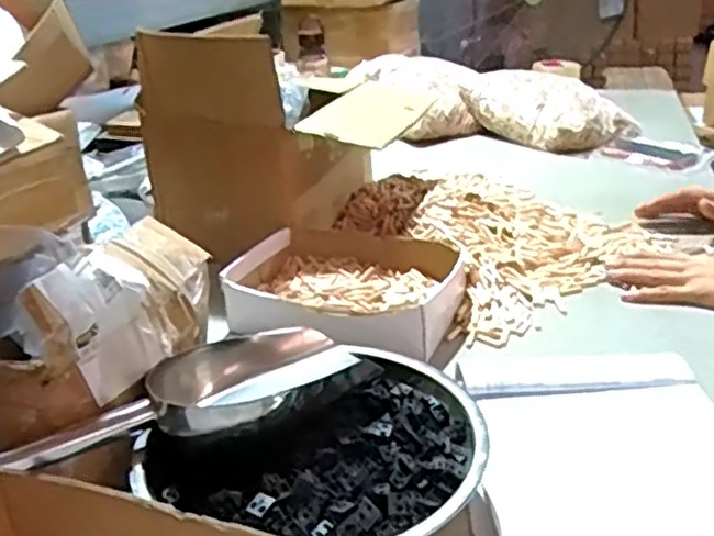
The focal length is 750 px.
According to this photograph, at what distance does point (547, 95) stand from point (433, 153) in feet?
0.78

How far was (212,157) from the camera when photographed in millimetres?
937

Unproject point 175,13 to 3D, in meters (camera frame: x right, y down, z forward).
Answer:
(-0.332, -0.464, 1.363)

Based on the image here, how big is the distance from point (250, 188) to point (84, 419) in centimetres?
46.1

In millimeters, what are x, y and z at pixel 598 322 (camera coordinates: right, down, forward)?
(260, 59, 806)

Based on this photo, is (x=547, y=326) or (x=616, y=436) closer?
(x=616, y=436)

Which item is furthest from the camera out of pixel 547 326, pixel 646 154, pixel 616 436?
pixel 646 154

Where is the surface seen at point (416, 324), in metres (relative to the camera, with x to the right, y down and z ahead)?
(0.058, 0.055, 0.721)

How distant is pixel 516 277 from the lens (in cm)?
88.1

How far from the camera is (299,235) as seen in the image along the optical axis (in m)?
0.94

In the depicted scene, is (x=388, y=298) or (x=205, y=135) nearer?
(x=388, y=298)

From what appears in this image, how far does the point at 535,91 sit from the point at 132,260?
1047mm

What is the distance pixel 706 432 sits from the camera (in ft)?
2.00

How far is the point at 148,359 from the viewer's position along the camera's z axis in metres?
0.56

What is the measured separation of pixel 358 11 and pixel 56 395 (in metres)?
1.33

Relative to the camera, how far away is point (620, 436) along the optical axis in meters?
0.61

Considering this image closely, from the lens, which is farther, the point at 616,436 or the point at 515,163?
the point at 515,163

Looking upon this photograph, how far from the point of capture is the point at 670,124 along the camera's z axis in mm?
1613

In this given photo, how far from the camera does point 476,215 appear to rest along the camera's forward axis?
966 mm

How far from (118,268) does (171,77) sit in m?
0.41

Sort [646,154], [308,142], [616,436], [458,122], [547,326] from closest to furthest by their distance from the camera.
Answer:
[616,436], [547,326], [308,142], [646,154], [458,122]

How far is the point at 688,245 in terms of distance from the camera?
94.7cm

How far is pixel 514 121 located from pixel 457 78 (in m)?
0.16
